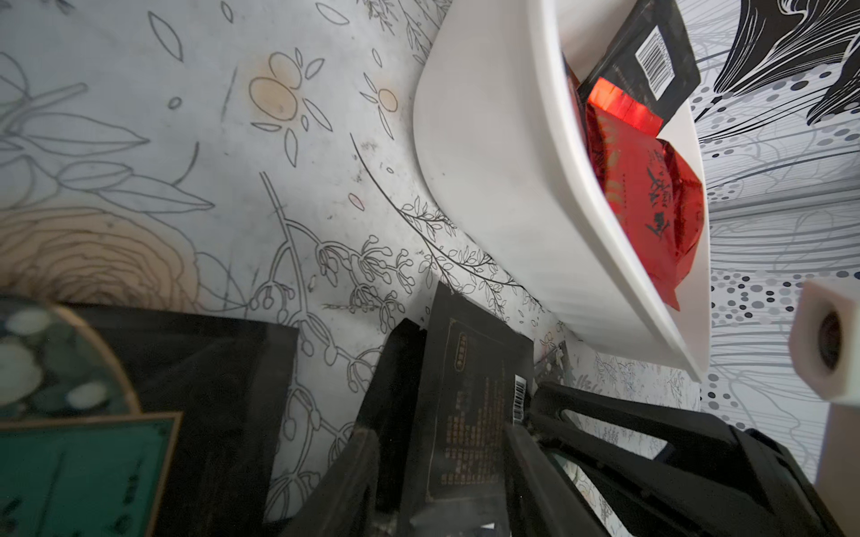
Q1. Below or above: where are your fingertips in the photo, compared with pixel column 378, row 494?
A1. Above.

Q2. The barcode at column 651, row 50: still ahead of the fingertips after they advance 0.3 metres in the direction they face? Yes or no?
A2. No.

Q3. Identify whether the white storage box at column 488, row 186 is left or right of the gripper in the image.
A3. right

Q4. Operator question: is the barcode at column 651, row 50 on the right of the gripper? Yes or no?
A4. Yes.

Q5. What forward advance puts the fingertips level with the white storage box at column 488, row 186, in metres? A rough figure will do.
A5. 0.04

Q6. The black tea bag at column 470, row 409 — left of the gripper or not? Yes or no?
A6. No.

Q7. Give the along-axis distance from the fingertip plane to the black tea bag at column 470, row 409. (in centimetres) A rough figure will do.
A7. 2

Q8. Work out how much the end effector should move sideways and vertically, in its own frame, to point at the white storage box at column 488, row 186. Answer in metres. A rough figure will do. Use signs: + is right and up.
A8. 0.02, 0.07

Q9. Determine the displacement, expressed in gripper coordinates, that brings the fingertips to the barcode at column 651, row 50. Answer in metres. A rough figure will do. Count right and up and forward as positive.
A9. 0.12, 0.11, 0.14

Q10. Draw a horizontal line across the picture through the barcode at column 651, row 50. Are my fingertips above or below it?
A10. Below.

